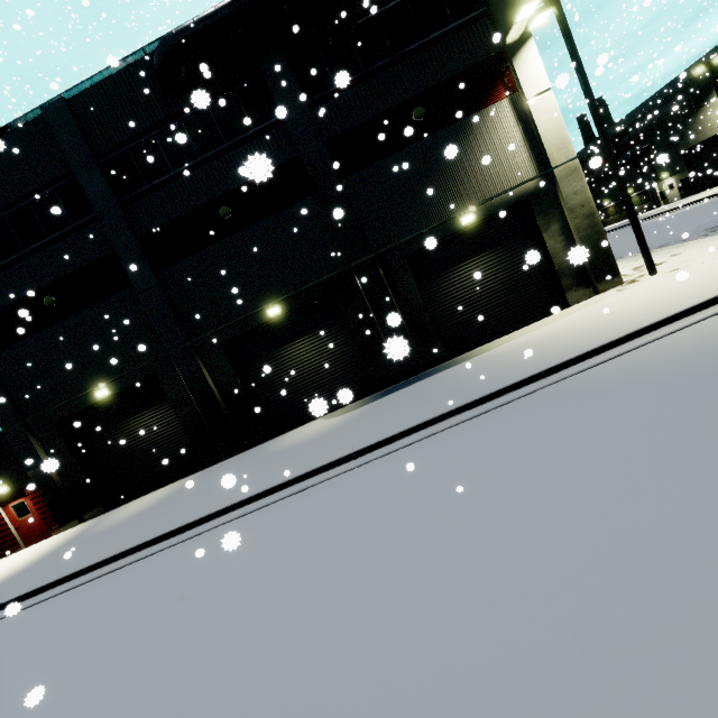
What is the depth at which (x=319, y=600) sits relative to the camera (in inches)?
191

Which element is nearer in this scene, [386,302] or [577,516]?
[577,516]

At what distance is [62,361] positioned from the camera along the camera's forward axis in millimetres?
14695

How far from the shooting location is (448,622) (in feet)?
12.2

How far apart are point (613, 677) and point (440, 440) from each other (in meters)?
5.38

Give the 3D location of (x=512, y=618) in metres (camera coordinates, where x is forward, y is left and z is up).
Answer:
(3.45, -1.47, -2.50)

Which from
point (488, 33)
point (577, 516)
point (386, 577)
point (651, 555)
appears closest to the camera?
point (651, 555)

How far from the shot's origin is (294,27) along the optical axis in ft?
30.4

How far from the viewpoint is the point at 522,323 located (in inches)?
559

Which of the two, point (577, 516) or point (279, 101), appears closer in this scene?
point (577, 516)

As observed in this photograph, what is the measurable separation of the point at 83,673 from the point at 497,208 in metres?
16.2

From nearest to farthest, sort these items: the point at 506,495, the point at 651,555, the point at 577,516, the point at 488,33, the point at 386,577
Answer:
the point at 651,555 < the point at 577,516 < the point at 386,577 < the point at 506,495 < the point at 488,33

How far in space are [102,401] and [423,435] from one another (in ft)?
46.6

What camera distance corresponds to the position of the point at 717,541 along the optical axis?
129 inches

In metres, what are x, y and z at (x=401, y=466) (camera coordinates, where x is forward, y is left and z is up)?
(7.69, -0.90, -2.29)

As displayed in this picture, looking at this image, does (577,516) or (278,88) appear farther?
(278,88)

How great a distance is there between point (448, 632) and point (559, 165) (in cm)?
1478

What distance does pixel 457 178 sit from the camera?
1327cm

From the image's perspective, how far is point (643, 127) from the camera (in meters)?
39.2

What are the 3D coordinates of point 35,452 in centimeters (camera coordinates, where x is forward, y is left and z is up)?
(1502, 1354, -392)

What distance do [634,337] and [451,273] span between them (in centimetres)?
692

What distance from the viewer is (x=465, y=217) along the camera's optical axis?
13.3 m

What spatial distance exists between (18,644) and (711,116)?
178 ft
